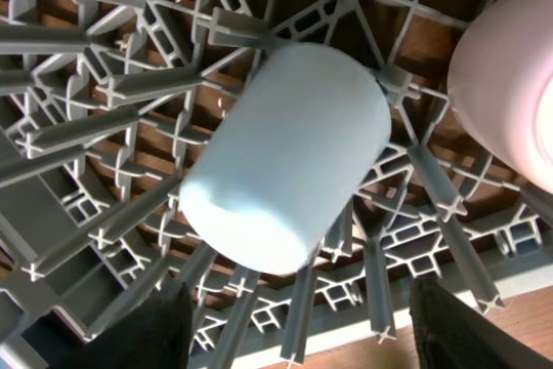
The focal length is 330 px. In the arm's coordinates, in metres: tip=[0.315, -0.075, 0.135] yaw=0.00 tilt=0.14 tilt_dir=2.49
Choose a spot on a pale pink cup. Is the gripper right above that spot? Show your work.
Pale pink cup: at (543, 72)
Going straight down, the gripper lands at: (312, 252)
Gap right in the picture ≈ 0.061 m
Gap up in the picture ≈ 0.063 m
Picture right, in the arm's axes = (cos(yaw), sin(yaw)) = (cos(0.00), sin(0.00)) = (1.000, 0.000)
Picture up, in the arm's axes = (-sin(yaw), cos(yaw)) = (0.000, 1.000)
Move = gap right * picture right + gap up * picture up = 0.061 * (1.000, 0.000) + 0.063 * (0.000, 1.000) = (0.061, 0.063) m
Target = tip + move = (0.315, -0.075) + (0.061, 0.063) = (0.376, -0.012) m
Length of the move = sqrt(0.061^2 + 0.063^2) = 0.088 m
Lined up (within 0.02 m)? 0.088 >= 0.02, so no
